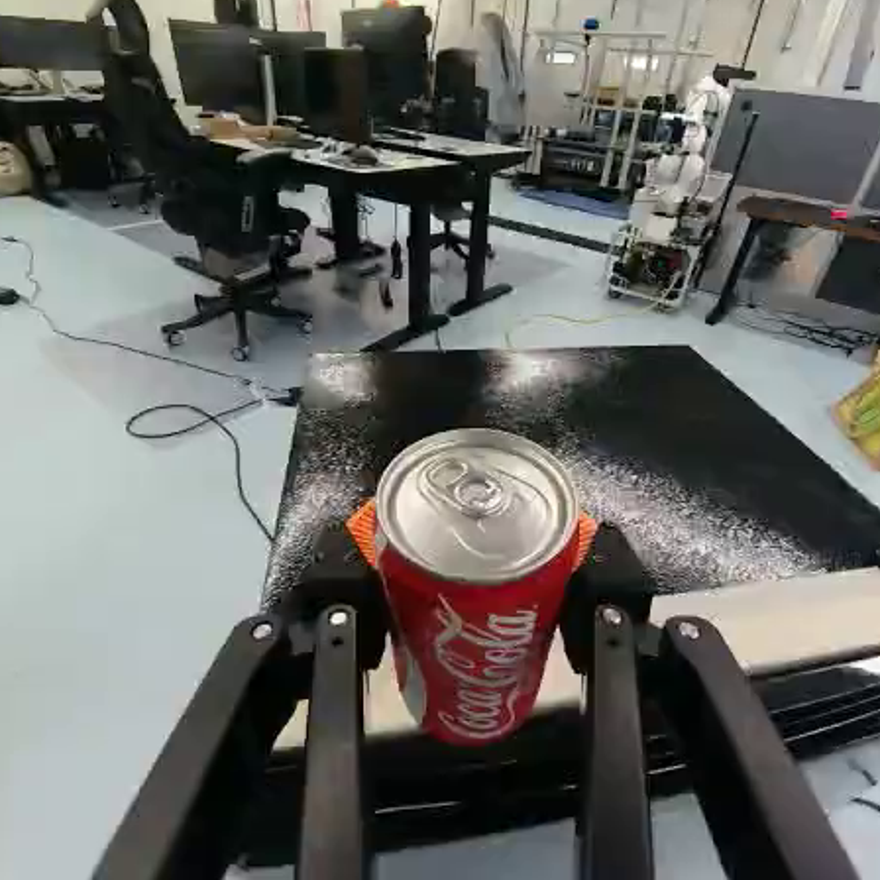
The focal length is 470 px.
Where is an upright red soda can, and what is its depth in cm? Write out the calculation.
Position in the image: (486, 653)
Opposite edges: (384, 586), (564, 586)
Size in pixels = 564 - 384 = 180 px
True size ≈ 5.1 cm
Depth = focal length × true size / size in pixels = 470 × 5.1 / 180 = 13.3 cm
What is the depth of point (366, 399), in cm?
45.6
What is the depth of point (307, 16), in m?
5.14
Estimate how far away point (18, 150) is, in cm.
383.3
